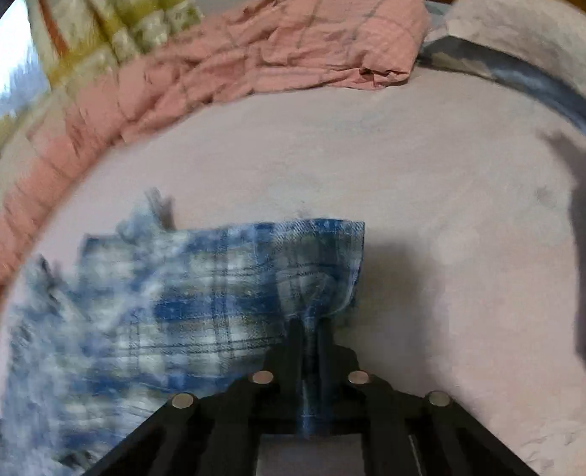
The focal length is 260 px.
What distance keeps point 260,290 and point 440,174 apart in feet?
0.458

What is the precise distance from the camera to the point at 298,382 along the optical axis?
74 mm

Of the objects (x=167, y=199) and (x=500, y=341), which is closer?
(x=500, y=341)

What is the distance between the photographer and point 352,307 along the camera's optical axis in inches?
4.83

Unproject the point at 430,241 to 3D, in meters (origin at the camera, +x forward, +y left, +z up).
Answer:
(0.129, -0.075, -0.001)

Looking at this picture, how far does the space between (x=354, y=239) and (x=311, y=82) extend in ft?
0.929

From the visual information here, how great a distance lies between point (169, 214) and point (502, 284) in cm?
26.3

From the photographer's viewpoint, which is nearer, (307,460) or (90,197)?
(307,460)

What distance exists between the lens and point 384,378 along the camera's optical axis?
9.6 centimetres

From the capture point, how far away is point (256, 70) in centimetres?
35.9

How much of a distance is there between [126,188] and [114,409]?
1.008 feet

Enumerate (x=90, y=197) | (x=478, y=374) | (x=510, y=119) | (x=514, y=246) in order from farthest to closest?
(x=90, y=197)
(x=510, y=119)
(x=514, y=246)
(x=478, y=374)

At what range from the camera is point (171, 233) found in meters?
0.182

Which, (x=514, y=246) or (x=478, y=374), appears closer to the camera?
(x=478, y=374)

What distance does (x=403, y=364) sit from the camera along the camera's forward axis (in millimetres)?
96

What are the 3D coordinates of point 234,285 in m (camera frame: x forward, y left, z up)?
(0.137, 0.032, -0.025)

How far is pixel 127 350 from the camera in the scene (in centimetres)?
13.5

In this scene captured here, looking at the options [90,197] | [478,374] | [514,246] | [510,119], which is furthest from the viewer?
[90,197]

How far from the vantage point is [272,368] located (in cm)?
8.2

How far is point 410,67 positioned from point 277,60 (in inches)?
7.98

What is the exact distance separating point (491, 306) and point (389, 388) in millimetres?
72

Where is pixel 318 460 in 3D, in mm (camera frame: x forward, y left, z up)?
(81, -9, -94)

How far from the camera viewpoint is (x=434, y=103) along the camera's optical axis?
0.216 m
